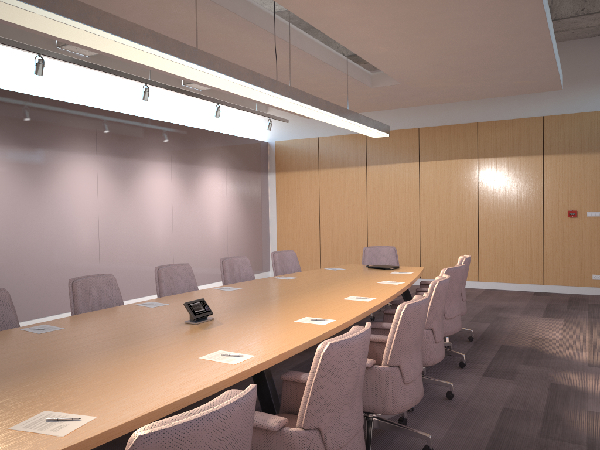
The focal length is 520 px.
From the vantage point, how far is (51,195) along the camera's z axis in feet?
22.9

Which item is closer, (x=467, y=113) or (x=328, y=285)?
(x=328, y=285)

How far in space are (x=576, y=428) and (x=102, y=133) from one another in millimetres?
6947

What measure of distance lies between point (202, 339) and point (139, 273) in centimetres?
573

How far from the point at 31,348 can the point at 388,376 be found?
197 centimetres

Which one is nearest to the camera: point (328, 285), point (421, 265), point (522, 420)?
point (522, 420)

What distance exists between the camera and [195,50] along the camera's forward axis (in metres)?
3.33

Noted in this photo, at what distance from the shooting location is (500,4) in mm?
4145

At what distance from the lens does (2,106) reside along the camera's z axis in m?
6.39

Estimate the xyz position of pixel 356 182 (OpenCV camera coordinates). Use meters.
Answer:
(1.16, -0.87, 10.66)

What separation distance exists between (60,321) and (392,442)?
2345 millimetres

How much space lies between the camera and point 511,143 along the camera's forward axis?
362 inches

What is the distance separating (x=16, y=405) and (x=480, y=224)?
8723 millimetres

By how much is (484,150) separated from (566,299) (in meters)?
2.93

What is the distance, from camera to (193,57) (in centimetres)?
331

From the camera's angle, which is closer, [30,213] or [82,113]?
[30,213]

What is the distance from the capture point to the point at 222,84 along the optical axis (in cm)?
375

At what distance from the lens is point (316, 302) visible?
13.6ft

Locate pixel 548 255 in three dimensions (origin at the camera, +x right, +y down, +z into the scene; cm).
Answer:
(428, 53, 897)

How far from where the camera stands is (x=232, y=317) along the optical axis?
3.60m

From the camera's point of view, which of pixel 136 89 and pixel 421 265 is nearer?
pixel 136 89

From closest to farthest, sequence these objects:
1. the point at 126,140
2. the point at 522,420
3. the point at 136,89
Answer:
the point at 522,420 < the point at 126,140 < the point at 136,89

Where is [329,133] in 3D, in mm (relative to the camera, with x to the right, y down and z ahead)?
(610, -1929, 10931)
